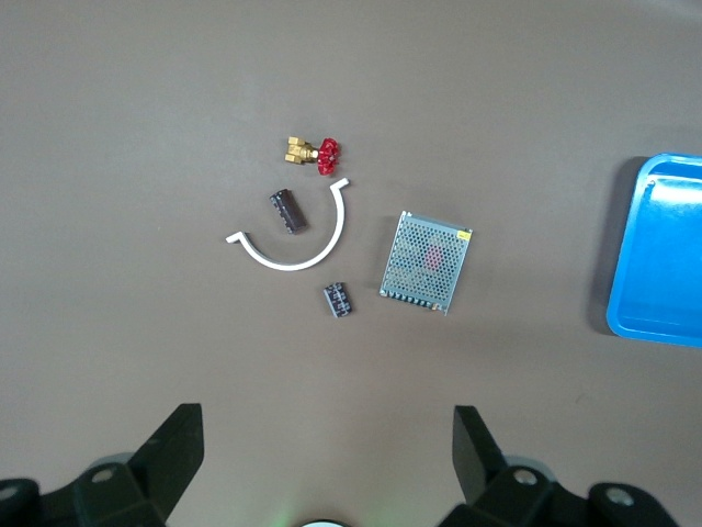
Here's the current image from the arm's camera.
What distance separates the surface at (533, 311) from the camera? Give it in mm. It's about 645mm away.
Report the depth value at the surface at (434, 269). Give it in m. About 0.609m.
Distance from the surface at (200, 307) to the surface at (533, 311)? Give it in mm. I get 516mm.
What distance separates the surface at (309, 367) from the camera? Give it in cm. 67.4cm from the camera.
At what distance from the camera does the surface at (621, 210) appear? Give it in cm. About 61.7cm from the camera.
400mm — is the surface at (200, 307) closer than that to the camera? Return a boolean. false
